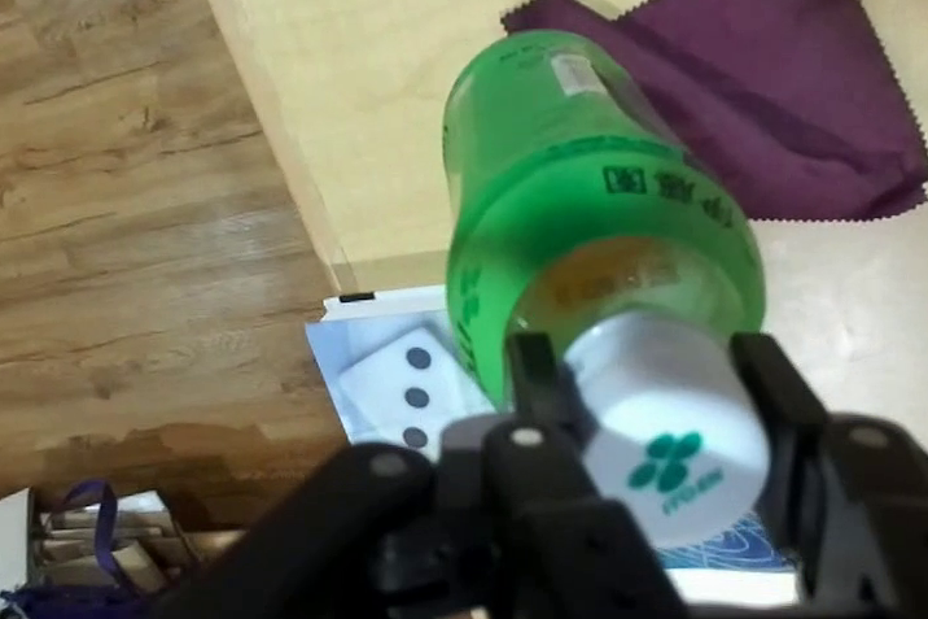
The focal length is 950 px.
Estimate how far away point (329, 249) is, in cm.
55.2
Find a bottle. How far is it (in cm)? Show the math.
Position in the image: (600, 254)
Endpoints: (447, 292), (762, 284)
Size in pixels = √((762 - 447)² + (292 - 284)²) = 315 px
Actual size ≈ 6.2 cm
Distance = focal length · actual size / size in pixels = 950 · 6.2 / 315 = 18.7 cm
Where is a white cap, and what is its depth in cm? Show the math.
Position in the image: (681, 447)
Endpoints: (609, 318), (718, 532)
Size in pixels = √((718 - 609)² + (532 - 318)²) = 240 px
Actual size ≈ 3.7 cm
Distance = focal length · actual size / size in pixels = 950 · 3.7 / 240 = 14.6 cm
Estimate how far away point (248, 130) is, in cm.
150.3
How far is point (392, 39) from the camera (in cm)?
47.0
